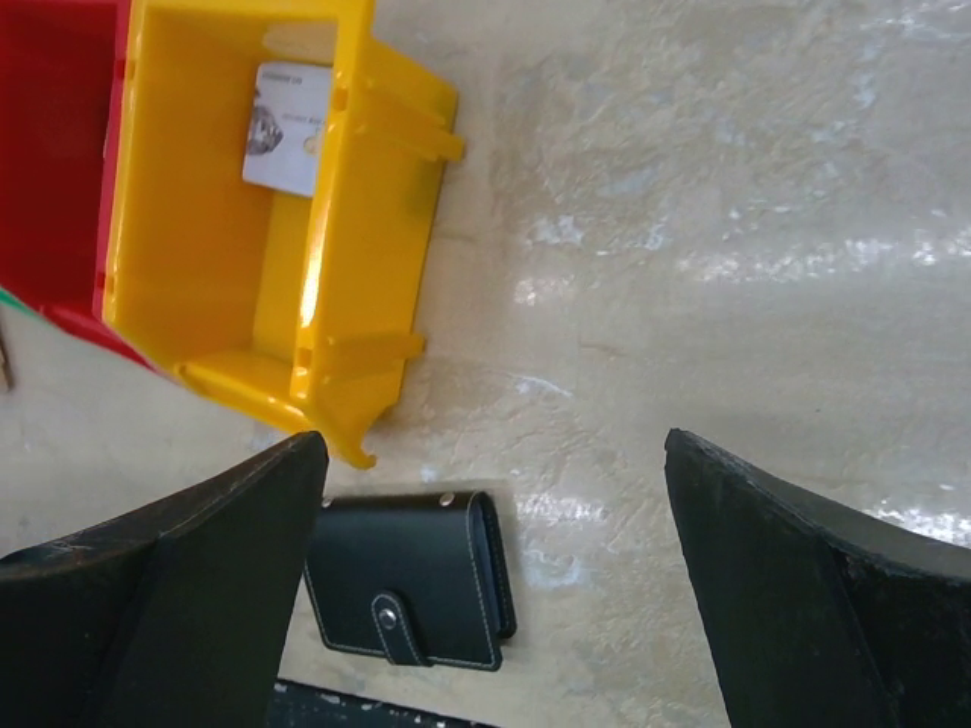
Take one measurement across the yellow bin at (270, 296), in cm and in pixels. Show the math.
True size ≈ 13.1 cm
Opposite edges: (114, 207), (427, 240)
Apparent size = √((427 - 114)² + (240 - 207)²) = 315 px
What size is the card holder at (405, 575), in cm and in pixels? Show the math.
True size ≈ 7.8 cm
Opposite edges: (405, 496), (413, 664)
Apparent size = √((413 - 405)² + (664 - 496)²) = 168 px
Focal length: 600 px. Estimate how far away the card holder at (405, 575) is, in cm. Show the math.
Distance = focal length × true size / apparent size = 600 × 7.8 / 168 = 27.9 cm
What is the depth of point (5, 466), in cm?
47.2
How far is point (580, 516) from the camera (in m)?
0.253
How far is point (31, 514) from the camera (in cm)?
46.0
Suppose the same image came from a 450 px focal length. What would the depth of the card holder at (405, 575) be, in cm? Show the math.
Distance = focal length × true size / apparent size = 450 × 7.8 / 168 = 20.9 cm
